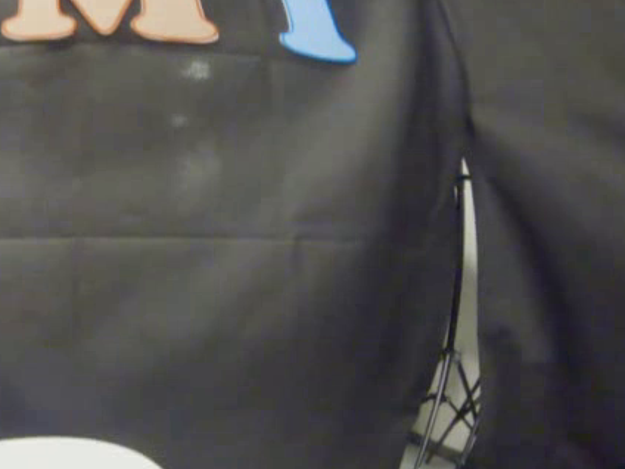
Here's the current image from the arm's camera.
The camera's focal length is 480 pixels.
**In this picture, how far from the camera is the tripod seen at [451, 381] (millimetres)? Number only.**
1150

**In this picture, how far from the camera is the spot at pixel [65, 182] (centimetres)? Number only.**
77.5

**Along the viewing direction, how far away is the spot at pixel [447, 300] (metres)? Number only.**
1.149

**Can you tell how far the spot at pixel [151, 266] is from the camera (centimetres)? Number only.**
82.0

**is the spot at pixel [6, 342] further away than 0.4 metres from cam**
Yes.

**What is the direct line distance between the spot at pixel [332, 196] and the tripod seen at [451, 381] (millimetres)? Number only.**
593

